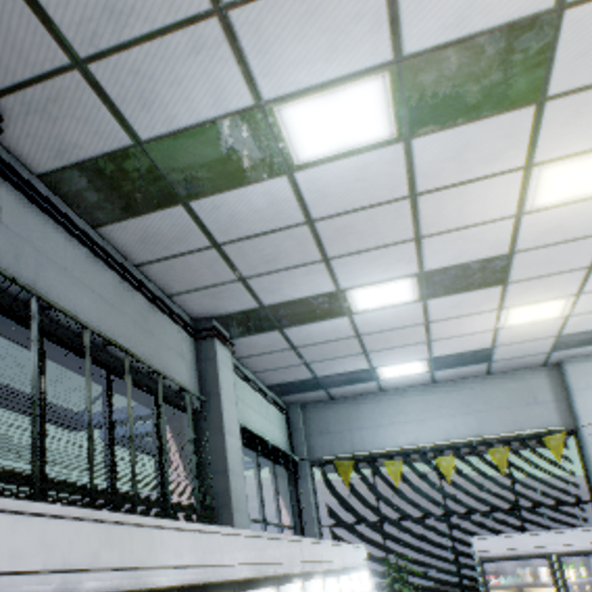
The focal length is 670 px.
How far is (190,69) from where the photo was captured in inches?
166

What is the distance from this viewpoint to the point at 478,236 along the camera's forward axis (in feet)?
23.5

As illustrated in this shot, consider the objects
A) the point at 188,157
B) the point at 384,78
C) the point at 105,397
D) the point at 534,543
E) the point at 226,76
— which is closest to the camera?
the point at 226,76

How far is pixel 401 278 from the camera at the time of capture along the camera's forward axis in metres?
7.87

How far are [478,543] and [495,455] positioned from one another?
1.74 m

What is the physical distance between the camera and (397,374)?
38.5 feet

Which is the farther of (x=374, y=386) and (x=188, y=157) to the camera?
(x=374, y=386)

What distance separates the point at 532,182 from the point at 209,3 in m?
3.57

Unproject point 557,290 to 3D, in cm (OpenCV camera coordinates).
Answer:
(304, 0, 898)

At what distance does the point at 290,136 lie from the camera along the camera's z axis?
5.06 m

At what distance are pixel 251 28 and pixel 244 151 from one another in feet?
3.89

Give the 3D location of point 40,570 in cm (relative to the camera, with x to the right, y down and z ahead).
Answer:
(-81, 87, 193)

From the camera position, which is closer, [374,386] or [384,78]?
[384,78]

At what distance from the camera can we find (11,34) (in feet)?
12.0

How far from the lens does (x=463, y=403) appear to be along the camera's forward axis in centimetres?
1247

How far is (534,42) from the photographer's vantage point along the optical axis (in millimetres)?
4673

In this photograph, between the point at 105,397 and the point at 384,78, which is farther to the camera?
the point at 105,397

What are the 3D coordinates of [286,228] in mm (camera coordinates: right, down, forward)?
(-140, -599, 6334)

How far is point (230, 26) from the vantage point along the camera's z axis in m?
3.98

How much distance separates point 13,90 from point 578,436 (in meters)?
10.7

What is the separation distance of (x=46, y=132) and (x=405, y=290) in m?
4.89

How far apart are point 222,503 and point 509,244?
4.05 meters

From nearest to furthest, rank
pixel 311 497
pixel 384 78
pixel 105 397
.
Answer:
pixel 384 78
pixel 105 397
pixel 311 497
